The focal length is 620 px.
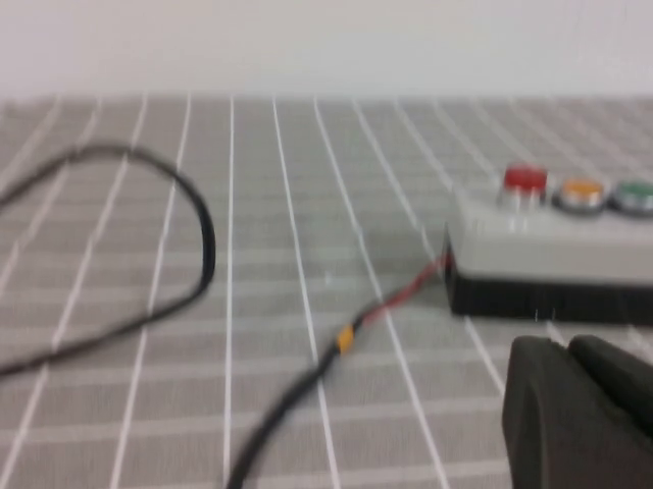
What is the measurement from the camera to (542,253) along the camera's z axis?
13.85 inches

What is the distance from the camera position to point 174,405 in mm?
318

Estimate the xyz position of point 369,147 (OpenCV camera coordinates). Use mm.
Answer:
(50, -105, 618)

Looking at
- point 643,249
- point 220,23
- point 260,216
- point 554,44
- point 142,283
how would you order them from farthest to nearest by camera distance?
point 554,44, point 220,23, point 260,216, point 142,283, point 643,249

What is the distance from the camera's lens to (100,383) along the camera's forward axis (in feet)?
1.09

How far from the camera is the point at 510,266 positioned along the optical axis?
35.7 cm

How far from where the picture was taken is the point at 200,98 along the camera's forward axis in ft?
2.43

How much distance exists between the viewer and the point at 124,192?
530 millimetres

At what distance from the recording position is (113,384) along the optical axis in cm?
33.0

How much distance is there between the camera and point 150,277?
0.42 m

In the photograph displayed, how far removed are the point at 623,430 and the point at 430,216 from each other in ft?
1.37

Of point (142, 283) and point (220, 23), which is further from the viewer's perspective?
point (220, 23)

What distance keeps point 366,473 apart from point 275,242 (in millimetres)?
211

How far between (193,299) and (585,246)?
0.22 meters

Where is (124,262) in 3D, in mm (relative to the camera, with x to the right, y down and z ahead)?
(-136, 7, 434)

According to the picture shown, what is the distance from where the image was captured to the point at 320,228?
47.7cm

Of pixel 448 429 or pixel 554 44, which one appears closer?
pixel 448 429

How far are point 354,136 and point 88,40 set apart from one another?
0.32 m

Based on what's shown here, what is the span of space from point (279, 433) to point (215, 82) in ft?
1.73

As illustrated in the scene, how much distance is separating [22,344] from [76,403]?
0.214ft

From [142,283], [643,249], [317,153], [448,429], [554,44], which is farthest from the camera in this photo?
[554,44]

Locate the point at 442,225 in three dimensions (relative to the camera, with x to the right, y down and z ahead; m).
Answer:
(0.095, -0.021, 0.483)
